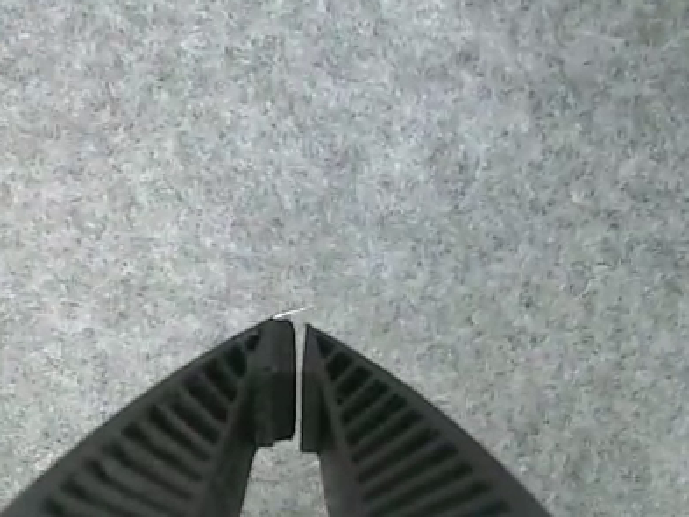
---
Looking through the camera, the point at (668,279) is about 25.2 centimeters away.
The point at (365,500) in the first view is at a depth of 9.5 centimeters.
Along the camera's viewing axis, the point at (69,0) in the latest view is 22.8 centimeters out.
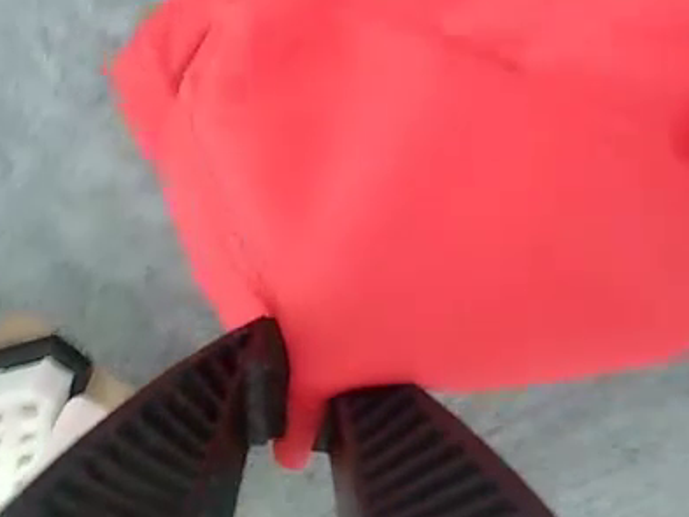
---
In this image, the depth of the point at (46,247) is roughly 22.0 centimeters.
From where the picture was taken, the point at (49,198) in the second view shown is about 21.3 centimeters away.
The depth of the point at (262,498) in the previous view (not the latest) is 27.1 centimeters.
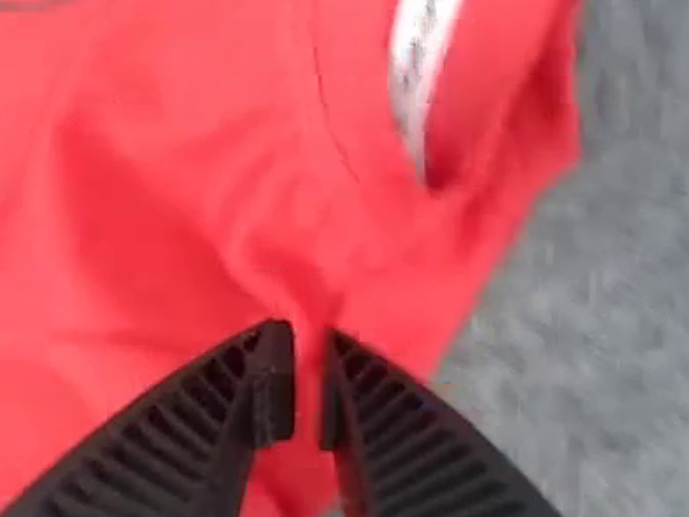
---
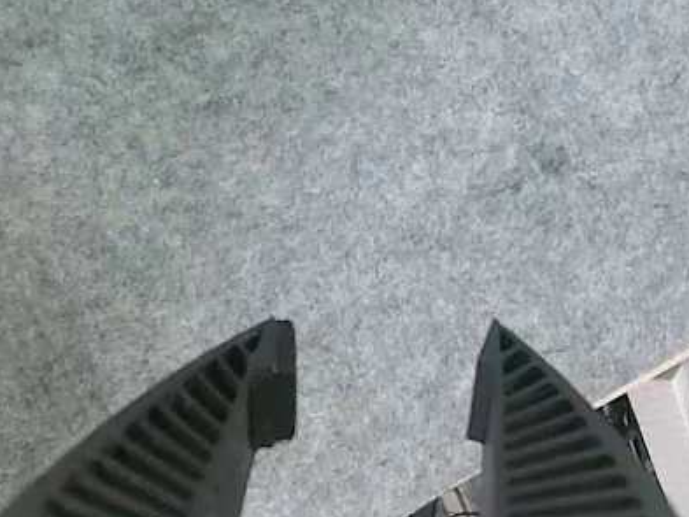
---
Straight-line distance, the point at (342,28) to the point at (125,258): 11.0 centimeters.
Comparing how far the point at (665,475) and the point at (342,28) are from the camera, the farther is the point at (665,475).
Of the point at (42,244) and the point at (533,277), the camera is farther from the point at (533,277).
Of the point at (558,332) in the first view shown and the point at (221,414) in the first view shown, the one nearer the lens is the point at (221,414) in the first view shown.
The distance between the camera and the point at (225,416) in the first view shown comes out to 11.4 centimeters.
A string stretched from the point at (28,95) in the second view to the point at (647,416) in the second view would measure 20.0 centimeters.
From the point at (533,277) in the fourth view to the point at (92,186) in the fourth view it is 16.8 centimeters.
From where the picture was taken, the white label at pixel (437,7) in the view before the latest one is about 14.8 centimeters away.
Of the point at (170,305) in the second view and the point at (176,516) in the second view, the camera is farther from the point at (170,305) in the second view.
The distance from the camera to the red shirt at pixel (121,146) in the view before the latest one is 16.8 centimeters.
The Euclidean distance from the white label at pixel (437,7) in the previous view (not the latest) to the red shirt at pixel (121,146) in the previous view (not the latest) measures 7.2 centimeters.
